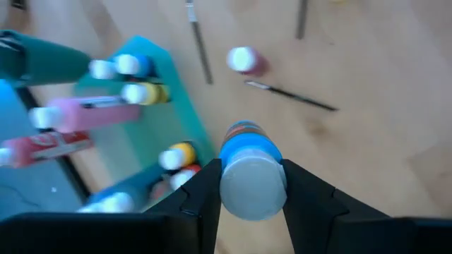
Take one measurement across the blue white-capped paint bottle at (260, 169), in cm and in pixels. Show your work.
Physical size ~ 2.4 cm
Edge pixels: (222, 171), (283, 169)
Apparent size = sqrt((283 - 222)**2 + (171 - 169)**2) = 61 px
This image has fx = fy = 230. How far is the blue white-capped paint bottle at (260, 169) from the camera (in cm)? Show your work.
Depth = focal length * physical size / apparent size = 230 * 2.4 / 61 = 9.0 cm
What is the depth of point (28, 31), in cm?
49.5
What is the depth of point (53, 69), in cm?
37.4
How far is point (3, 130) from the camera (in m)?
0.565
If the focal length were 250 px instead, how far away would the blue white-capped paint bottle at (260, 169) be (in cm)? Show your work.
Depth = focal length * physical size / apparent size = 250 * 2.4 / 61 = 9.8 cm
